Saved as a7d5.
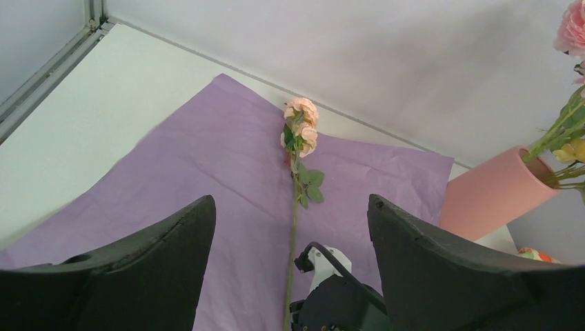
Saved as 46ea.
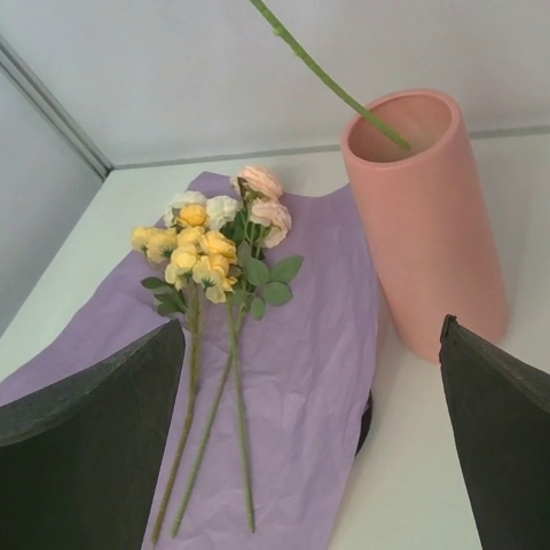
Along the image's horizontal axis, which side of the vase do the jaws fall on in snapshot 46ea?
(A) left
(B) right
A
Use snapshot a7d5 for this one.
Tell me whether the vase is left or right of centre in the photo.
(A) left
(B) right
B
